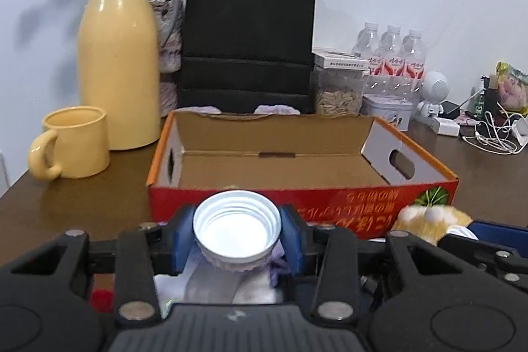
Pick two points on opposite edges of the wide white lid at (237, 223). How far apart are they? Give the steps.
Physical span ≈ 3.5 cm
Edges: (237, 190), (237, 271)
Span in the image = 271 - 190 = 81 px
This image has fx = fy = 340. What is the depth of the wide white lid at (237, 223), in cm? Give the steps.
Distance = focal length * physical span / span in the image = 340 * 3.5 / 81 = 14.7 cm
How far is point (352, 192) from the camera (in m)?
0.301
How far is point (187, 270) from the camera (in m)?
0.218
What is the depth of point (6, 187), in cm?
83.7
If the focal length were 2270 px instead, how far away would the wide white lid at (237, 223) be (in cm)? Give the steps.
Distance = focal length * physical span / span in the image = 2270 * 3.5 / 81 = 98.1 cm
